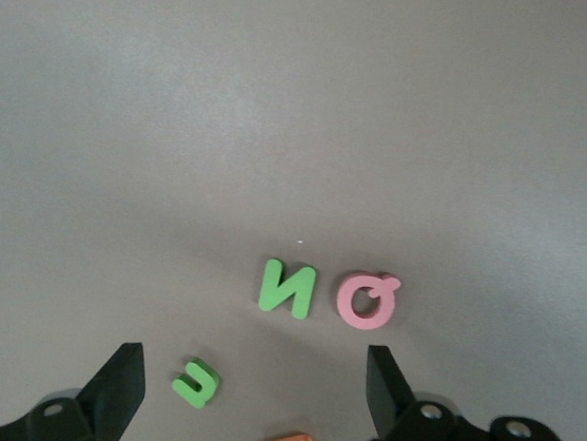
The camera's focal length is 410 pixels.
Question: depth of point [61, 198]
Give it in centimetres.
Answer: about 25.7 cm

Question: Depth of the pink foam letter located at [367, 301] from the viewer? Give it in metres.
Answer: about 0.248 m

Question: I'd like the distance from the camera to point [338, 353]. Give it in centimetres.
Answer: about 25.2 cm

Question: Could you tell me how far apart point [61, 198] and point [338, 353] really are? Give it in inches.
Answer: about 7.9 in

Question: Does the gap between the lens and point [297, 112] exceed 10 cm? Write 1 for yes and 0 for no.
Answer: 1

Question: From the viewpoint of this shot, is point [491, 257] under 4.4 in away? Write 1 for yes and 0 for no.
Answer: 0

